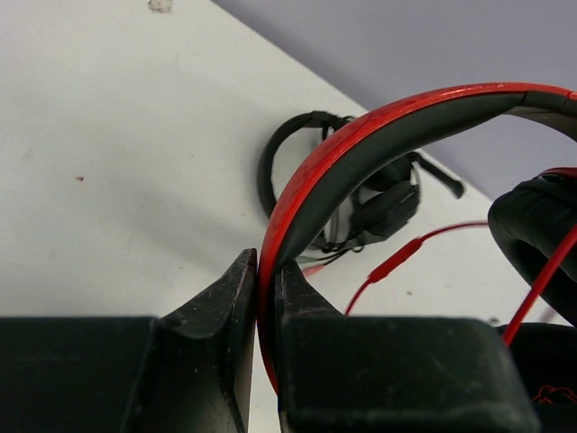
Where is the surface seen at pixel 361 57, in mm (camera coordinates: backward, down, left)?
(-455, -210, -102)

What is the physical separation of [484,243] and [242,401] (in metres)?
0.54

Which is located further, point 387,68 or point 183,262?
point 387,68

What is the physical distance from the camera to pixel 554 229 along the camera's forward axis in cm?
12.7

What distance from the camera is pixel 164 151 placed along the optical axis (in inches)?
14.49

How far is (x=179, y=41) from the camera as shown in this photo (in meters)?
0.40

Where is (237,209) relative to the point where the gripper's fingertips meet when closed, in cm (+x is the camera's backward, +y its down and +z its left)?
(-23.5, -2.8, 4.3)

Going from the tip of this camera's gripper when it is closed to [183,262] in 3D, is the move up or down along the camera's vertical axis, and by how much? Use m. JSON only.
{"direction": "down", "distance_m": 0.026}

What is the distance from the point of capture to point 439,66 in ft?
1.38

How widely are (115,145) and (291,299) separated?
12.74 inches

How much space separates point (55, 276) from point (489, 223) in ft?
1.08

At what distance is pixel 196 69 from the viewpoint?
404mm

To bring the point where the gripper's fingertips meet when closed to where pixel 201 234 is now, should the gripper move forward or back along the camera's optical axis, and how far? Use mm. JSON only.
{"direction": "forward", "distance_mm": 214}

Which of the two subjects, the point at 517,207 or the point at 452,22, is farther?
the point at 452,22

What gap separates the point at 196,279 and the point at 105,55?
0.25 meters

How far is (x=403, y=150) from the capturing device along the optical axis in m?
0.11

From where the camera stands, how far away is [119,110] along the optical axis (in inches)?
14.14

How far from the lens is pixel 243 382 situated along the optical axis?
8.5 cm

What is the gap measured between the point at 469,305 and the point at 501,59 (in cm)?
31.3

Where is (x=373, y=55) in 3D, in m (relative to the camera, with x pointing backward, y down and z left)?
(-0.445, -0.208, -0.116)

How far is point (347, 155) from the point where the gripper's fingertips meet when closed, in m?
0.06

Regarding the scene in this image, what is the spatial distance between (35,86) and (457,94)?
377 millimetres

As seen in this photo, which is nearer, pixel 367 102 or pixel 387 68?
pixel 387 68

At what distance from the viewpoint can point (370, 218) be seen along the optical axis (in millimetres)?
393

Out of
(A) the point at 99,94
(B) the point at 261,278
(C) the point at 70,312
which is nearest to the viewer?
(B) the point at 261,278

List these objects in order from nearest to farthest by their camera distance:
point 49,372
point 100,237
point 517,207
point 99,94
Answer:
point 49,372 → point 517,207 → point 100,237 → point 99,94

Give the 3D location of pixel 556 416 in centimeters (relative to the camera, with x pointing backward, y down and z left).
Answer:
(-12.9, 7.2, -10.1)
